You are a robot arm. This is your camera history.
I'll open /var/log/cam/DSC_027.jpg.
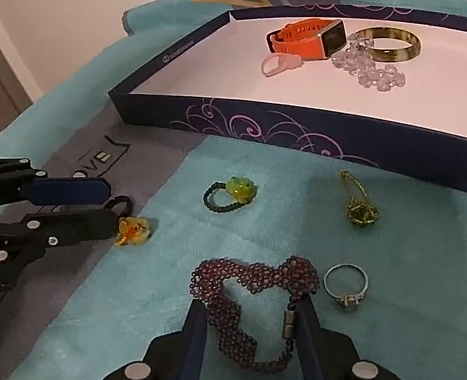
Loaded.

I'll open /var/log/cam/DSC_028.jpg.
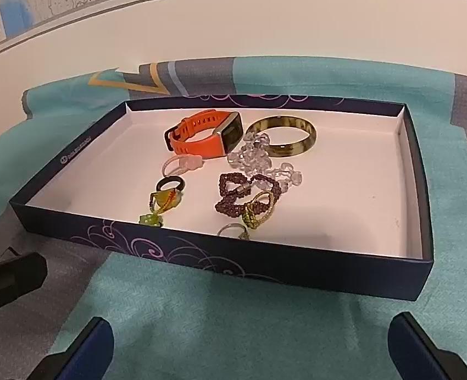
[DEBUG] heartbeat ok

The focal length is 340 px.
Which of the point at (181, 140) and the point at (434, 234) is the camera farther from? the point at (181, 140)
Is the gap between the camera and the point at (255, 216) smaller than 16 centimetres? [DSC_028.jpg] no
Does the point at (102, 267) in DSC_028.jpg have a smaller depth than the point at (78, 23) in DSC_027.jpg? yes
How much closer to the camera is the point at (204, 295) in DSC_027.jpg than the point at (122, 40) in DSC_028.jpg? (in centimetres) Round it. 30 centimetres
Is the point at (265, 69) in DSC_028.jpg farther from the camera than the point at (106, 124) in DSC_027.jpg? yes
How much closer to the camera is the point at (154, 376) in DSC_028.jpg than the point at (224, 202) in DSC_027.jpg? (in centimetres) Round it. 4 centimetres
